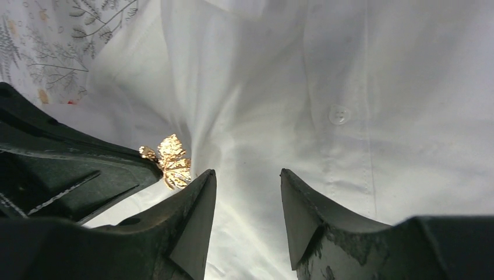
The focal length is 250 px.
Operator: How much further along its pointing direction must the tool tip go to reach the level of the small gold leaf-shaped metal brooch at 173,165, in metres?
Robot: Still 0.013 metres.
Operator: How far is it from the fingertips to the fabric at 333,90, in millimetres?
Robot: Close to 67 millimetres.
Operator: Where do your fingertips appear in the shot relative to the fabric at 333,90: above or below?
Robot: The fingertips appear below the fabric at 333,90 in the shot.
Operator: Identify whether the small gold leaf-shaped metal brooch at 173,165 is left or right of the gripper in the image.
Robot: Left for the small gold leaf-shaped metal brooch at 173,165.
